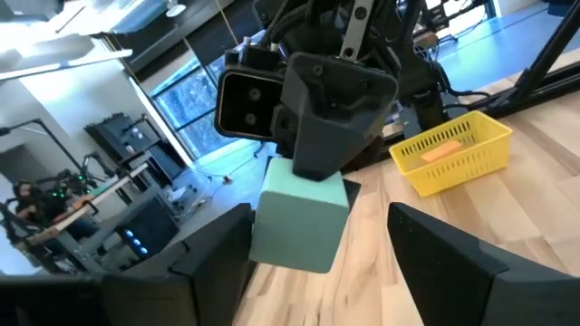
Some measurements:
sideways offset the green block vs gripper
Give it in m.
0.007 m left
